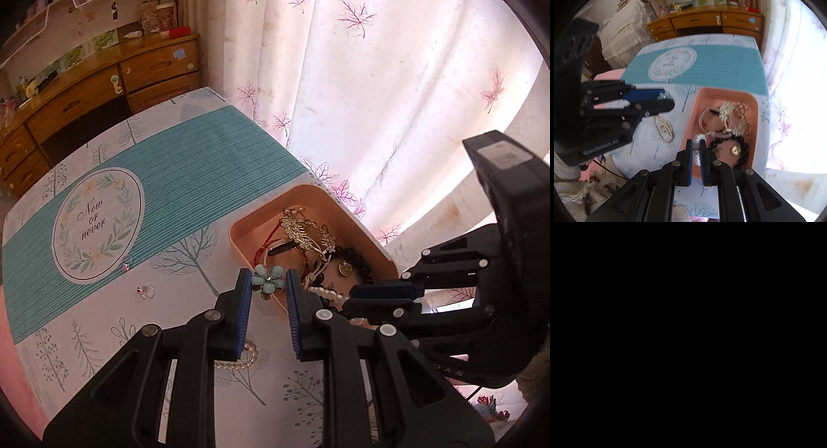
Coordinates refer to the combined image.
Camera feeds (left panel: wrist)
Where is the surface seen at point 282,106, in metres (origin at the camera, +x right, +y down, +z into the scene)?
(0.034, -0.287, 0.494)

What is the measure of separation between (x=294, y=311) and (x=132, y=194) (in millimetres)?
295

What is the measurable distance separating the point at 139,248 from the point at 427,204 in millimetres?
420

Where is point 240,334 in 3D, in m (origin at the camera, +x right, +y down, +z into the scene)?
(-0.011, 0.045, 0.072)

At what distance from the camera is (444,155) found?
0.653 feet

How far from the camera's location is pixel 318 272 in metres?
0.216

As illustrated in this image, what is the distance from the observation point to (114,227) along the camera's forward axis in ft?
0.795

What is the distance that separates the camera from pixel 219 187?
0.293 meters

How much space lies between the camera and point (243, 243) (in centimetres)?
25.3

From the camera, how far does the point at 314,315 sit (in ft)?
0.254

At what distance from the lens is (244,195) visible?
290 mm

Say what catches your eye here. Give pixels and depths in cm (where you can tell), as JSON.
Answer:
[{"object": "gold filigree hair comb", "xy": [308, 233]}, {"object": "red cord", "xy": [264, 250]}, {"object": "teal runner", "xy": [192, 179], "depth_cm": 29.5}, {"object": "counter", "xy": [192, 255], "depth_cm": 24.0}, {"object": "pale blue flower ornament", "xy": [268, 278], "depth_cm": 12.7}, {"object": "pink tray", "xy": [343, 221], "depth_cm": 25.0}]

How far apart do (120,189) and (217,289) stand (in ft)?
0.732

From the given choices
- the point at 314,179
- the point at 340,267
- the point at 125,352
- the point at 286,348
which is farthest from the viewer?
the point at 314,179

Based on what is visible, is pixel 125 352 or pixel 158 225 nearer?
pixel 125 352

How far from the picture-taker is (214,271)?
0.767 ft

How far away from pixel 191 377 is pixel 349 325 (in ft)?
0.196

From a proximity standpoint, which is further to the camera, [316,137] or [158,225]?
[316,137]
